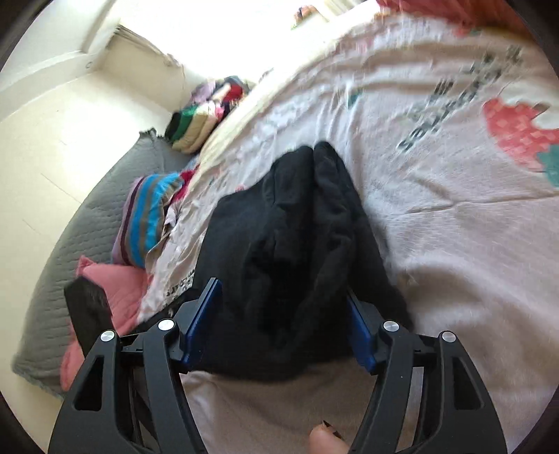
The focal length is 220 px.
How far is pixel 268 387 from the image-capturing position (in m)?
0.14

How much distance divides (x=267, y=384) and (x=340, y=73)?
521mm

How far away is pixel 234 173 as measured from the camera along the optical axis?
521 mm

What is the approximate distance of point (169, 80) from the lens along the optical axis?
6.616ft

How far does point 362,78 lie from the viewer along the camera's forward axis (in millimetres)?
274

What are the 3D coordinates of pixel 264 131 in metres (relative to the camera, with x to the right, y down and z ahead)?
(-0.034, -0.250, 0.505)

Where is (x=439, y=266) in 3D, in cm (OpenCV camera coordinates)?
(8.5, 2.0, 8.9)

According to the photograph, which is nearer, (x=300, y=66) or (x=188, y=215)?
(x=188, y=215)

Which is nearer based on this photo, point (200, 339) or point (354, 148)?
point (200, 339)

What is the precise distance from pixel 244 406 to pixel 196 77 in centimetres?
298.6

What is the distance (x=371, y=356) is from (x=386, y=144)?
19.9cm

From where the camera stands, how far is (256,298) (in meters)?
0.14

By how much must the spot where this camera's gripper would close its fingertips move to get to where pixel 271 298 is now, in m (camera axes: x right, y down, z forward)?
(-0.005, 0.009, 0.007)

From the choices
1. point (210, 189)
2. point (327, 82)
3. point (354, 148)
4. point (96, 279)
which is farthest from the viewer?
point (96, 279)

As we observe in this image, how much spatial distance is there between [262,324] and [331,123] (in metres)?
0.29

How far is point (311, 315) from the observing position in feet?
0.35

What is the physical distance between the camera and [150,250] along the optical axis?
2.598 feet

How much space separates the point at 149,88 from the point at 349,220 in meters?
3.25

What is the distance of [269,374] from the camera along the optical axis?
0.450 ft

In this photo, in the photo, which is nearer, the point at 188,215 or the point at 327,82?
the point at 327,82

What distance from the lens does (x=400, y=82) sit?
0.20m

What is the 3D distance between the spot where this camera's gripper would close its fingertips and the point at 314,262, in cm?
2.7

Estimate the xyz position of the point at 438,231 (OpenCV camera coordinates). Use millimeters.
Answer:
(104, 2, 111)

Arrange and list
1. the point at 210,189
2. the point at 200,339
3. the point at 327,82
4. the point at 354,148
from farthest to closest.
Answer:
the point at 210,189 > the point at 327,82 > the point at 354,148 > the point at 200,339

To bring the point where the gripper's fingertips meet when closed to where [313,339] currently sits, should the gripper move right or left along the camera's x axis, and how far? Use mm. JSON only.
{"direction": "right", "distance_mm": 19}

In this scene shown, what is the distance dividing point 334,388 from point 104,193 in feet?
5.12

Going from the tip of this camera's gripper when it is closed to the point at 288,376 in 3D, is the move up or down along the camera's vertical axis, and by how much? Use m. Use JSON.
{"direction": "down", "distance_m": 0.075}
